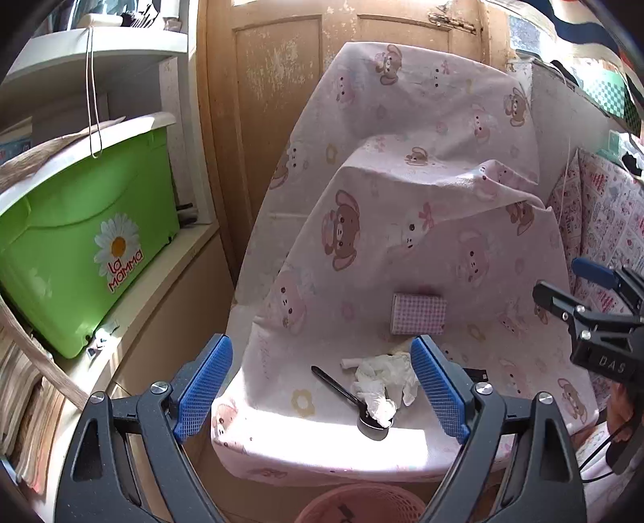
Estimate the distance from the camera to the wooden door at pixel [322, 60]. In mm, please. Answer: 438 mm.
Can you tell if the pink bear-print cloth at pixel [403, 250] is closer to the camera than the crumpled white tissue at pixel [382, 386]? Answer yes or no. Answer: No.
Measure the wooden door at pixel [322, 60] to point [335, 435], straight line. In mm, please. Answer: Somewhere around 707 mm.
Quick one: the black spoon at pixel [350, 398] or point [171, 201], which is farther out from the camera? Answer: My answer is point [171, 201].
